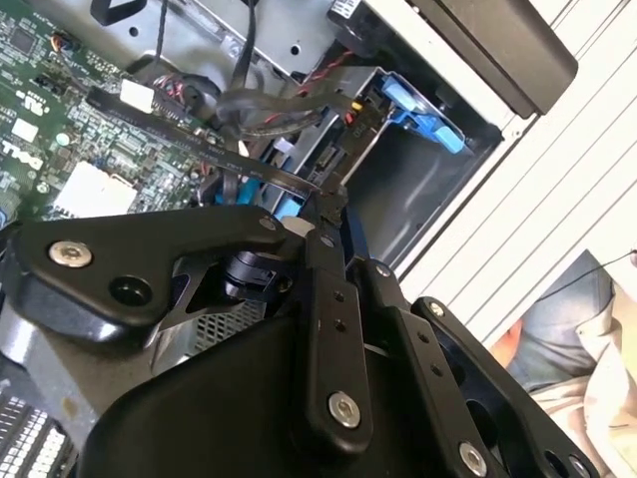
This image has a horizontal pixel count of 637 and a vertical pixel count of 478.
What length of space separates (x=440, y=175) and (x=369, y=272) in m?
0.121

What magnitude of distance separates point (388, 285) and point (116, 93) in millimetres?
253

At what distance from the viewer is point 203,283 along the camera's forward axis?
10.4 centimetres

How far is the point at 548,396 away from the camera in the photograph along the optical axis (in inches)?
26.89

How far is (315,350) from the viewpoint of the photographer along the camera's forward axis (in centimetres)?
7.4

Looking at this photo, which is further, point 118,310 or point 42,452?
point 42,452

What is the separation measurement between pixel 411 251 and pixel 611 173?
1.127ft

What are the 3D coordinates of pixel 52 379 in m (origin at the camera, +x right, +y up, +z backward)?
(-0.042, -0.022, -0.062)

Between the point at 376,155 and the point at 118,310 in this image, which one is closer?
the point at 118,310

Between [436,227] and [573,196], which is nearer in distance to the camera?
[436,227]

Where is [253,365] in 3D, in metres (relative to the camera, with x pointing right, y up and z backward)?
(-0.012, -0.024, -0.074)

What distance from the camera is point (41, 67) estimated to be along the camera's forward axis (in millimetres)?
260

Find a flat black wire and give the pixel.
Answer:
(255,169)

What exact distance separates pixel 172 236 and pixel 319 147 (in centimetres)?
11.9

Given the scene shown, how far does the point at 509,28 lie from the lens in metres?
0.163

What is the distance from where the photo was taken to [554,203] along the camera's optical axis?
1.355 feet

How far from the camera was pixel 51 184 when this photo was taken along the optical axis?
0.949 feet

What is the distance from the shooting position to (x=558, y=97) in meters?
0.177
